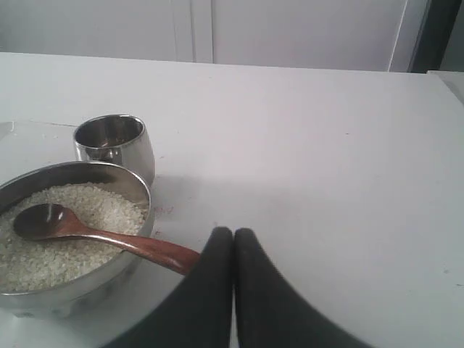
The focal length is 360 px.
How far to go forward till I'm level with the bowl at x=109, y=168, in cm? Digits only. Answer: 20.3
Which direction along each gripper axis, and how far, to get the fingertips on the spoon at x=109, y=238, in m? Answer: 0.079 to the left; 0.061 down; 0.104 forward
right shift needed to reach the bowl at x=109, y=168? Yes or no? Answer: No.
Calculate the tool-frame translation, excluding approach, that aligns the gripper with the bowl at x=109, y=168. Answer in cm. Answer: 10.8 to the left; 5.1 down
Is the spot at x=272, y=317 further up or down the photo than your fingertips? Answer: Down.
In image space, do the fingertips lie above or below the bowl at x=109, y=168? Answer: Below.
